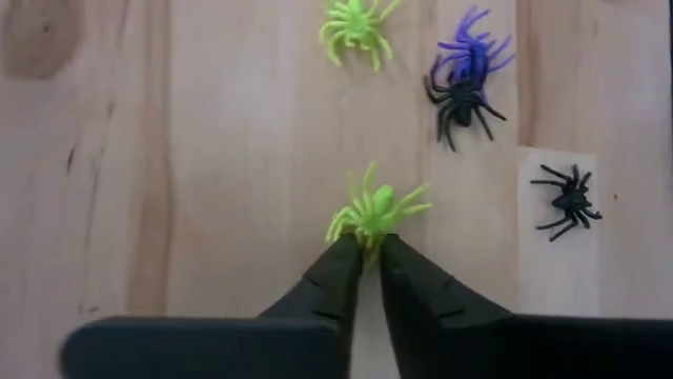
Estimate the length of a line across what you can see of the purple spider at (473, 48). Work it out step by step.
Physical size ≈ 2.2 cm
Endpoints: (456, 32), (497, 70)
Size in pixels = sqrt((497 - 456)^2 + (70 - 32)^2) = 56 px
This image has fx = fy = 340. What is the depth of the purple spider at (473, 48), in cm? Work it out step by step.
Depth = focal length * physical size / size in pixels = 340 * 2.2 / 56 = 13.4 cm
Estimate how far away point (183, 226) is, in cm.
9.5
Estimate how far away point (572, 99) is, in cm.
14.3
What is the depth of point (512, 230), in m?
0.130
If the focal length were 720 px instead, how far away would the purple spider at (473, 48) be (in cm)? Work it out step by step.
Depth = focal length * physical size / size in pixels = 720 * 2.2 / 56 = 28.3 cm
